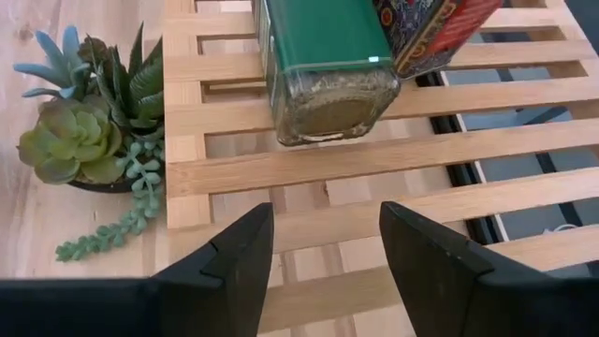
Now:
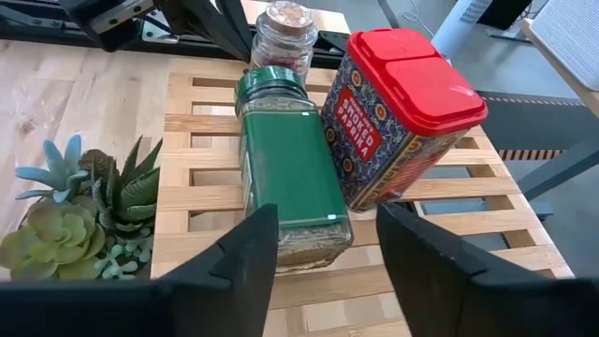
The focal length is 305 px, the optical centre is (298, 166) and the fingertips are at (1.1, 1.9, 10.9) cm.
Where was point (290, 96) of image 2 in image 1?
out of view
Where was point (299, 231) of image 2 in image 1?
[332, 78]
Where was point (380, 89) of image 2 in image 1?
out of view
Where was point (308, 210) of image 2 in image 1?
[344, 51]
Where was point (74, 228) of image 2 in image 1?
[88, 126]
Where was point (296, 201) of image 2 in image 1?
[329, 43]
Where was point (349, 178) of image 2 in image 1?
[389, 33]
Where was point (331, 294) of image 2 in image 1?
[370, 166]
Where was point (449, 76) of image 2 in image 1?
out of view
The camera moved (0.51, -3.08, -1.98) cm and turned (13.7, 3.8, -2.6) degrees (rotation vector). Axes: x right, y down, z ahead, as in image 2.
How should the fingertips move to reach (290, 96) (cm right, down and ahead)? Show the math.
Same point in image 1: out of view, so can't triangulate
Depth ≈ 16.7 cm
Right of the camera = (x − centre x) × depth ÷ focal length = (290 − 298) × 16.7 ÷ 305 = -0.4 cm
Down from the camera = (y − centre y) × depth ÷ focal length = (96 − 166) × 16.7 ÷ 305 = -3.8 cm
Offset = (right, down, depth) − fingertips = (-0.4, -3.8, 16.7) − (1.1, 1.9, 10.9) = (-1.5, -5.7, 5.8) cm
Between the fingers? no
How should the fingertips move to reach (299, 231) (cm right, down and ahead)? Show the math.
Same point in image 1: (332, 78)
Lens distortion: small
Corrected for the turn = (332, 78) rotated by (-13.7, -3.8, 2.6) degrees = (313, 155)
Shift in y = 155 − 231 = -76 px
Pixels from centre = 155 − 166 = -11 px
Depth = (focal length × move down − pixels from centre × move ahead) ÷ shift = (305 × (-3.08) − (-11) × (-1.98)) ÷ (-76) = (-939.4 − 21.78) ÷ (-76) = -961.18 ÷ (-76) = 12.6 cm
Right of the camera = (x − centre x) × depth ÷ focal length = (299 − 298) × 12.6 ÷ 305 = 0.0 cm
Down from the camera = (y − centre y) × depth ÷ focal length = (231 − 166) × 12.6 ÷ 305 = 2.7 cm
Offset = (right, down, depth) − fingertips = (0.0, 2.7, 12.6) − (1.1, 1.9, 10.9) = (-1.1, 0.8, 1.7) cm
Between the fingers? maybe
